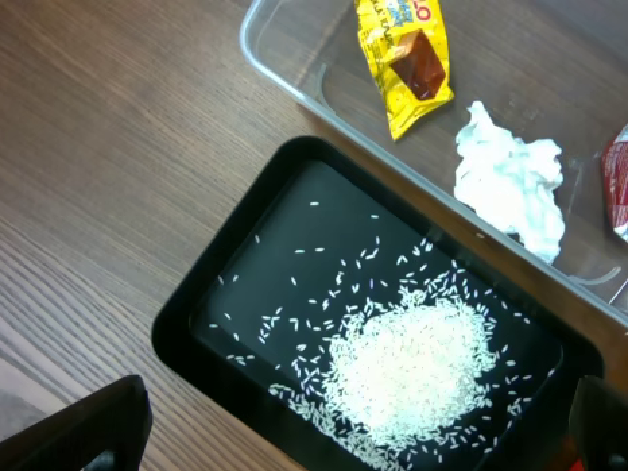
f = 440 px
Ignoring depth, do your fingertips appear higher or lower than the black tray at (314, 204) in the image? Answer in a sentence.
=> The fingertips are lower in the image.
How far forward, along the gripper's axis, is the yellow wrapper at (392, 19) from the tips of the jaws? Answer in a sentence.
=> In the gripper's forward direction, the gap from the tips to the yellow wrapper measures 23 cm.
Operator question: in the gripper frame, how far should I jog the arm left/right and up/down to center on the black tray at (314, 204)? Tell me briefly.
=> Shift 4 cm to the left and 5 cm down.
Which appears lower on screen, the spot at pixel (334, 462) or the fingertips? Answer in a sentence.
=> In the image, the spot at pixel (334, 462) appears lower than the fingertips.
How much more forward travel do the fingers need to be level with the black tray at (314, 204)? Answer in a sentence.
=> For the fingertips to be even with the black tray, the arm must advance 24 cm.
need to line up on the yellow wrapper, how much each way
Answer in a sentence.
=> In the plane perpendicular to the gripper's axis, the tool must move to align with the yellow wrapper by 2 cm to the right and 8 cm up.
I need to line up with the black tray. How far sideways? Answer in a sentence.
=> Taken left-right from the claw, the black tray is located 4 cm to the left.
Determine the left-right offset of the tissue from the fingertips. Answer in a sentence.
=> I need to move sideways to line up with the tissue, and the move is 10 cm to the right.
